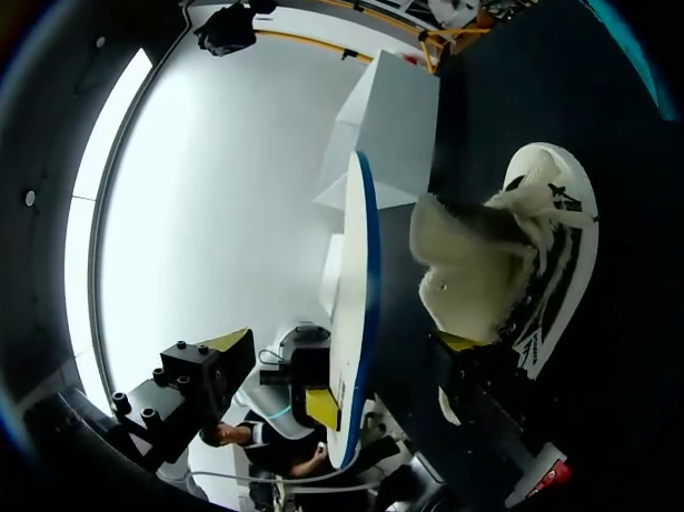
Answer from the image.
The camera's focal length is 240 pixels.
1. Tell me how far into the scene point (241, 220) sits, measured from the camera. Use m. A rough figure will do. Just the number.
1.4
2. Quick one: point (298, 265) nearer the lens than point (471, 302)? Write 1 for yes and 0 for no.
0
3. If I'm looking through this camera, how far away is point (384, 192) (m)? A rough figure will do. Just the number.
0.4
4. From where this photo was taken, how far away is point (162, 157) (m)? A rough figure will do. Just the number.
1.2
5. What's the as-the-crow-flies distance from point (162, 157) to point (294, 400) (m)? A rough figure will do. Just the number.
1.8
6. What is the distance between the camera and point (265, 87) (m)? A rough figure will do. Just the number.
1.3
7. Depth to point (294, 400), please. Use m. A rough figure will do. Just the number.
0.2
